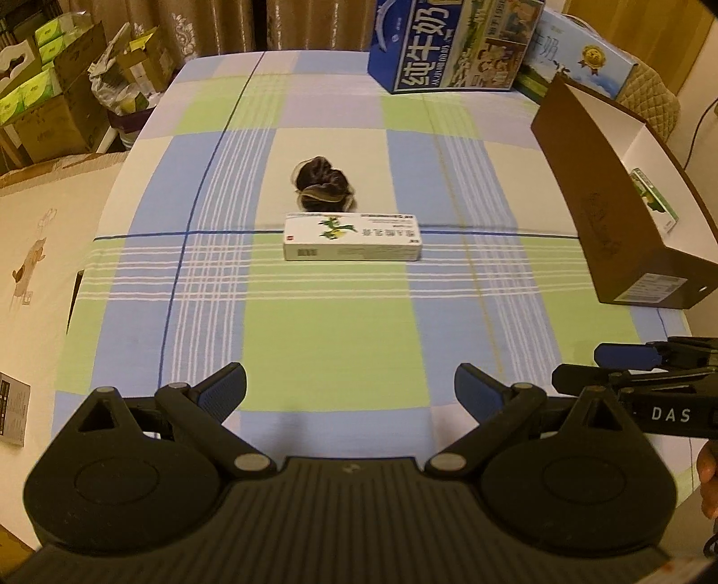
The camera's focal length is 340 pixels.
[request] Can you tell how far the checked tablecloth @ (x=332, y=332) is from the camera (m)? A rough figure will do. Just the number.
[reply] 0.28
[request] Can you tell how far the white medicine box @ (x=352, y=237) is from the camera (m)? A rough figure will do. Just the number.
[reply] 0.30
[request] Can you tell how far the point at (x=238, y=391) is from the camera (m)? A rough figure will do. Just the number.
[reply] 0.13
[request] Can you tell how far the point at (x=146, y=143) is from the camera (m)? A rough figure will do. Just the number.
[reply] 0.37
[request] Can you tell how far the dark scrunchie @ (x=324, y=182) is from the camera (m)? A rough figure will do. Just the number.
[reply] 0.32
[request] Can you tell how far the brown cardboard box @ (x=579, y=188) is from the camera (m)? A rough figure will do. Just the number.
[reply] 0.36
